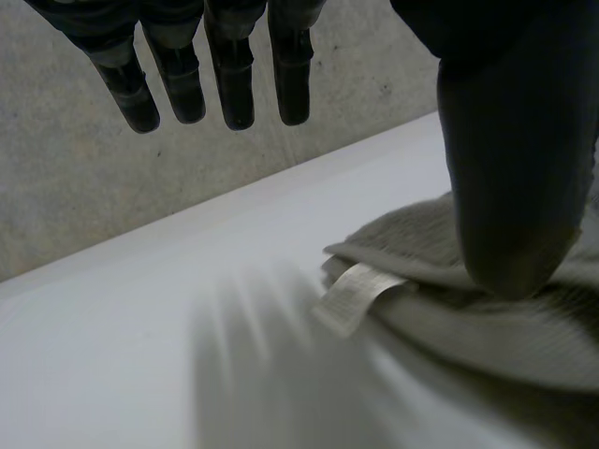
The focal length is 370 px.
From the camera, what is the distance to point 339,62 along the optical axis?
0.644 m

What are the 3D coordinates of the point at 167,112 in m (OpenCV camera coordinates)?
(-0.212, -0.183, 0.583)

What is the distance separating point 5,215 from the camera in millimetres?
556

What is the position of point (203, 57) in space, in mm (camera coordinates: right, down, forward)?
(-152, -268, 576)

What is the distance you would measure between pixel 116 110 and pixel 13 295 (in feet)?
0.996

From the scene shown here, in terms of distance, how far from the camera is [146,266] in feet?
1.524

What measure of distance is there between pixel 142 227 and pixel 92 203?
8.6 centimetres

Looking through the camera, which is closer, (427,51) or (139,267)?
(139,267)

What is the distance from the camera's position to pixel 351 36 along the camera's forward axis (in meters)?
0.638

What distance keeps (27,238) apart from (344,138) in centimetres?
55.7

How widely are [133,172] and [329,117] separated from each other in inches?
13.80

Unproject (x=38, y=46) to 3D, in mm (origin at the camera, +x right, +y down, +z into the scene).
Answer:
(-367, -255, 511)

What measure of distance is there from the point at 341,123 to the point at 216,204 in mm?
272

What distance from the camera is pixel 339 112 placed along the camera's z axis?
67.0 centimetres

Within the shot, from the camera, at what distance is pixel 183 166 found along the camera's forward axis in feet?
2.015

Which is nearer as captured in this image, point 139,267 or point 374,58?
point 139,267

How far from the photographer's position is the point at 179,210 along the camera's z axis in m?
0.629

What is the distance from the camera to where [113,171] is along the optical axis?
22.99 inches

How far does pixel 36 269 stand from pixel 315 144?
51.0 cm

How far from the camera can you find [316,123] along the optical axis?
0.663 metres
